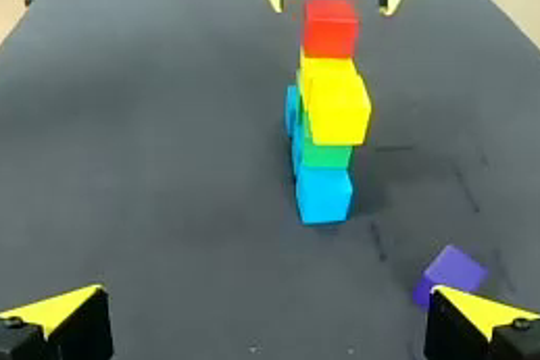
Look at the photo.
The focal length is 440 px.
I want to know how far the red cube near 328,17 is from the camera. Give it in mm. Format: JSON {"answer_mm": 261}
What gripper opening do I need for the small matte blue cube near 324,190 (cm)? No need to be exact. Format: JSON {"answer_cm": 3}
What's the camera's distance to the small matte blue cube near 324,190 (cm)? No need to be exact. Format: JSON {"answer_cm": 28}
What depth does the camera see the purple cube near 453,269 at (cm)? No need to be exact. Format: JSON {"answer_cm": 23}
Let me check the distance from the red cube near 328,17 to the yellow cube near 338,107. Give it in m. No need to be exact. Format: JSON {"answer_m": 0.06}
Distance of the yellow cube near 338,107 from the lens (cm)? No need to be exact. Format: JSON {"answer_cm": 25}
